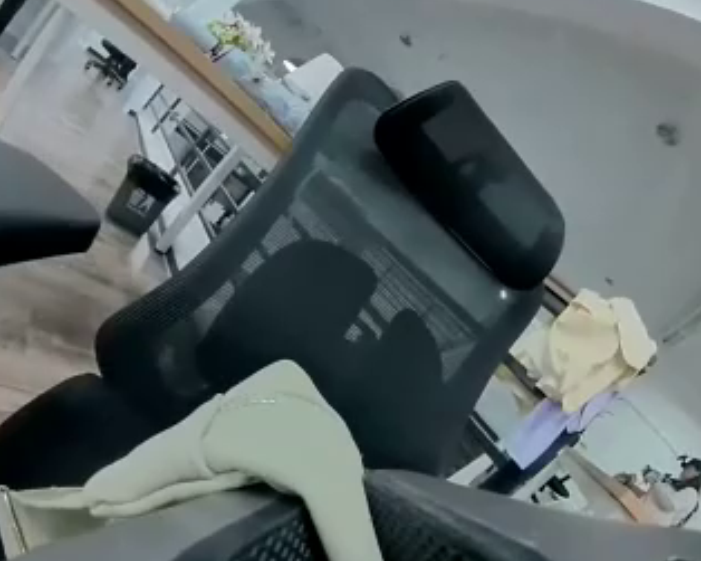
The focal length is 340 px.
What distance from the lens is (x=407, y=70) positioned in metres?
4.061

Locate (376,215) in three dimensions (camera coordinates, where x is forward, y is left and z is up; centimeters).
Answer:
(45.0, -3.4, 8.8)

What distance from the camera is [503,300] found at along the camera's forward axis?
51.9cm

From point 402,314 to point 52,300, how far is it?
1.009m

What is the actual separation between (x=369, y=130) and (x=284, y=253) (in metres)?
0.222

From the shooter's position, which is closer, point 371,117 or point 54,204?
point 54,204

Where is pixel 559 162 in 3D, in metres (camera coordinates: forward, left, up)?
(3.395, -2.366, 1.386)

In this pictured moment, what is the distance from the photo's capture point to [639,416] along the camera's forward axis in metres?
4.015

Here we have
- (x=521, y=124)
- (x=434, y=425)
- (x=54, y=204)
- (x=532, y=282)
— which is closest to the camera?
(x=54, y=204)

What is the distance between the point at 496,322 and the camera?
0.509 metres

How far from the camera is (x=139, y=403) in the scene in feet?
1.031

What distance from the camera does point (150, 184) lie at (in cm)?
140.7

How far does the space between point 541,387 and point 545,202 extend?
1.315 feet

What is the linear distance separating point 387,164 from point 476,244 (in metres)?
0.182

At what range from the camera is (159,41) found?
1.308 feet

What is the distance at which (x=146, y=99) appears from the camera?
353.8 centimetres

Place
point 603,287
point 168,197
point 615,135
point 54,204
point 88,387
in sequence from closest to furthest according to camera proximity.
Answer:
point 54,204
point 88,387
point 168,197
point 615,135
point 603,287

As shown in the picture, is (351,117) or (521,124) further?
(521,124)

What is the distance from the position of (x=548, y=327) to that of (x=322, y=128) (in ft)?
2.072

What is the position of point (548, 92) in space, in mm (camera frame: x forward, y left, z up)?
(2860, -1946, 1904)

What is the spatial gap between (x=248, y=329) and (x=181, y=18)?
49.9 cm

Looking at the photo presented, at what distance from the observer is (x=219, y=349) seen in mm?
349

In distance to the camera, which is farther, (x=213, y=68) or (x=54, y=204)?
(x=213, y=68)
